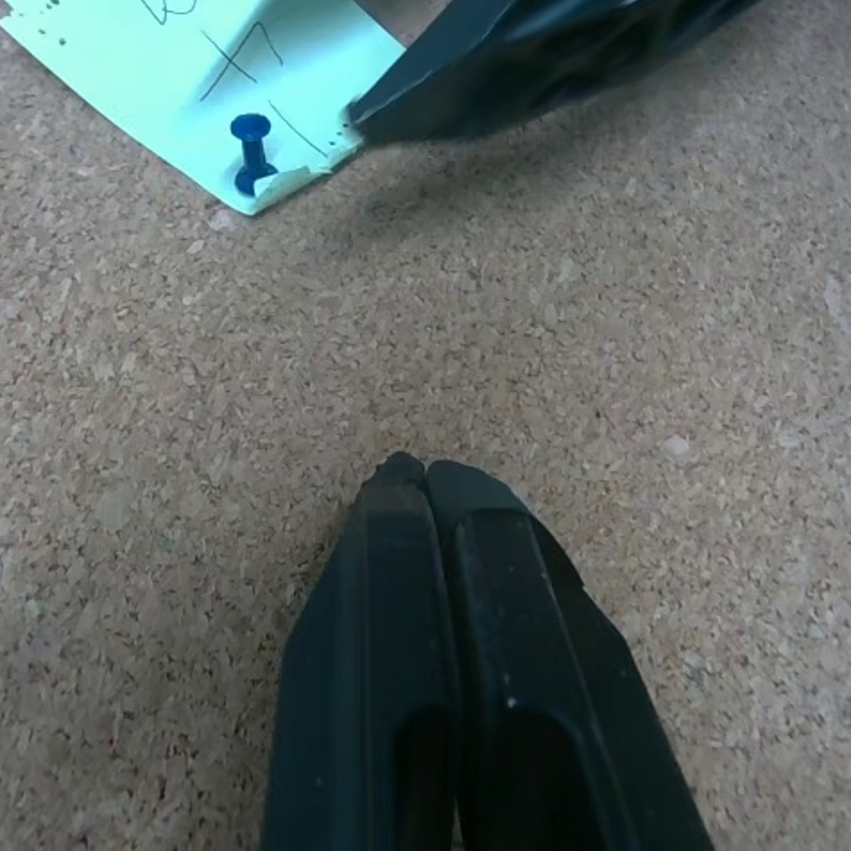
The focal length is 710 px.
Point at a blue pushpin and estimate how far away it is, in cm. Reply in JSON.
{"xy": [249, 126], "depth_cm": 11.7}
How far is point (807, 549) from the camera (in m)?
0.107
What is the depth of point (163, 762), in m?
0.089
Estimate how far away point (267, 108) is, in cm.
13.5
